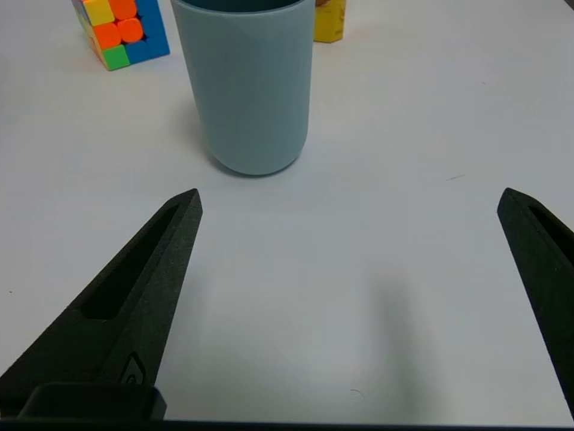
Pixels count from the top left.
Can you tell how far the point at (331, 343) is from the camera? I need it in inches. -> roughly 7 in
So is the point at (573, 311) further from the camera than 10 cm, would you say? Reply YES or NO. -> NO
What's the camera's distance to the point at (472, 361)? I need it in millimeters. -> roughly 172 mm
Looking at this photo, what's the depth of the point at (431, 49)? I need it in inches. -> roughly 14 in
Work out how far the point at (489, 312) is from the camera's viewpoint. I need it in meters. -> roughly 0.19 m
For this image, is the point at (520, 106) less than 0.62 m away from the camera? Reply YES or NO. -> YES
